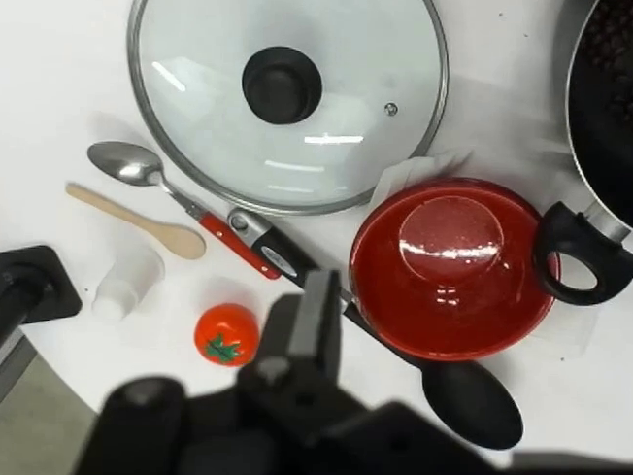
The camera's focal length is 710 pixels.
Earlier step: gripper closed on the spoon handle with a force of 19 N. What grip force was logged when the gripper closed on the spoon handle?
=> The logged grip force was 19 N.
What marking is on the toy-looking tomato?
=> It has a green star-shaped leaf marking on it.
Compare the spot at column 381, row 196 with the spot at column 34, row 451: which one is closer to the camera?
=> The spot at column 381, row 196
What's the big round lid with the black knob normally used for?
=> It's used to cover a pot or pan while cooking.
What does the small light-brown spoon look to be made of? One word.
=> Wood
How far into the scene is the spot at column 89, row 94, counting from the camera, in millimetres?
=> About 602 millimeters
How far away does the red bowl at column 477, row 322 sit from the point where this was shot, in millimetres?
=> About 598 millimeters
